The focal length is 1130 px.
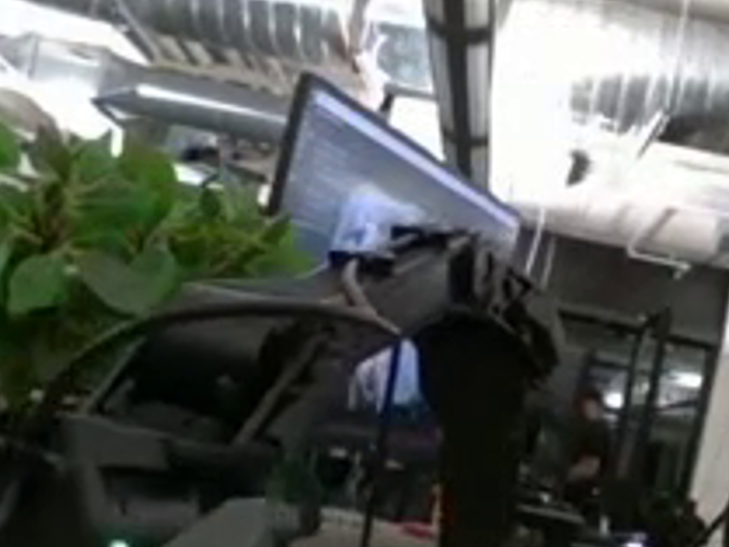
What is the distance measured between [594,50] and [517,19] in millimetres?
309

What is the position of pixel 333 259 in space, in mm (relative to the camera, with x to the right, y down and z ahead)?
(-15, -6, 567)

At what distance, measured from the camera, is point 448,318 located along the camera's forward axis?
61.6 cm

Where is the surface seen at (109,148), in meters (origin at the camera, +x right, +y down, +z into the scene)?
(-0.132, -0.065, 0.593)

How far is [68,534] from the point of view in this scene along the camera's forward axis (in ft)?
1.222

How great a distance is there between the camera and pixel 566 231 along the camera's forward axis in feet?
17.662

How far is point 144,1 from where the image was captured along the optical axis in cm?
463.7

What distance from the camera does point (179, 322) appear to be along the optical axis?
447 mm

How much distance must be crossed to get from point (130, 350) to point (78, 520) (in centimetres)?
10.0

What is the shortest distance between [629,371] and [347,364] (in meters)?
4.614

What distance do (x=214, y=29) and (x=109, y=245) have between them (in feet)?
13.842

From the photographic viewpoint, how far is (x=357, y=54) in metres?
4.570

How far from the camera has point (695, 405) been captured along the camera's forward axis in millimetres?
5015

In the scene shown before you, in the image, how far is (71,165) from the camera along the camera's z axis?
0.577 metres

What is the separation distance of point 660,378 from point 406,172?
3675 millimetres

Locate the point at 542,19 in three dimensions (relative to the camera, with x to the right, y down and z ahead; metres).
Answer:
(0.665, -0.945, 4.252)

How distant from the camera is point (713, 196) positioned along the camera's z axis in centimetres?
517.3
